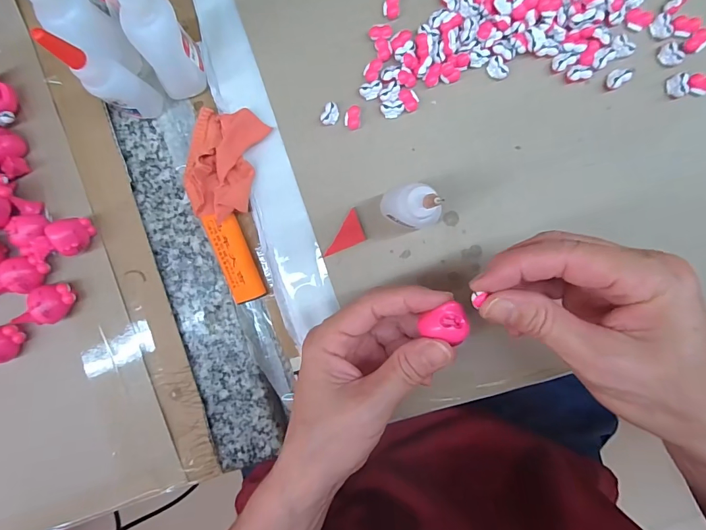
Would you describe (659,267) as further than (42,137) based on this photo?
No

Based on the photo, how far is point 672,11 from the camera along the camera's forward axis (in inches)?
10.06

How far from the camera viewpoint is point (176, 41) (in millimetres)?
232

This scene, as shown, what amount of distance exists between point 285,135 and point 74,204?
155mm

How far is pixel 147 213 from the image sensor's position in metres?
0.279

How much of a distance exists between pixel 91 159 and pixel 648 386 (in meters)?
0.339

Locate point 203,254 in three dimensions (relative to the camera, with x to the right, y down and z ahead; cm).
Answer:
(-10.6, -0.7, 28.0)

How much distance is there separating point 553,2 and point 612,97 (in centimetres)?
6.9

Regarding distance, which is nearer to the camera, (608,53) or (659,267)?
(659,267)

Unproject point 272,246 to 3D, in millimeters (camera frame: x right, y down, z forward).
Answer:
(-55, -12, 273)

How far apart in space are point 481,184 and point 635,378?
0.144 meters

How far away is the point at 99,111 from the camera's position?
270 mm

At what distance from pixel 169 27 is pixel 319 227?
0.472ft

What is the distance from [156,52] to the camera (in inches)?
8.93

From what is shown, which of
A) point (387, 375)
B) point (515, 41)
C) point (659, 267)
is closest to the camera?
point (659, 267)

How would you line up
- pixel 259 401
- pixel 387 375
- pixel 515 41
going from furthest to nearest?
1. pixel 259 401
2. pixel 515 41
3. pixel 387 375

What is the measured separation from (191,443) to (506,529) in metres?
0.210

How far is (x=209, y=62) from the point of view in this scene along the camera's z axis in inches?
10.69

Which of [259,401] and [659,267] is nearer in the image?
[659,267]

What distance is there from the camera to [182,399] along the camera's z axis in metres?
0.277

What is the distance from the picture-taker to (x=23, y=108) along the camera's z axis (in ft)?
0.871

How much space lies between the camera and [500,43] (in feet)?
0.850

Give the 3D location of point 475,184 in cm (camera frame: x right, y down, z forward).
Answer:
(8.0, -5.3, 27.3)
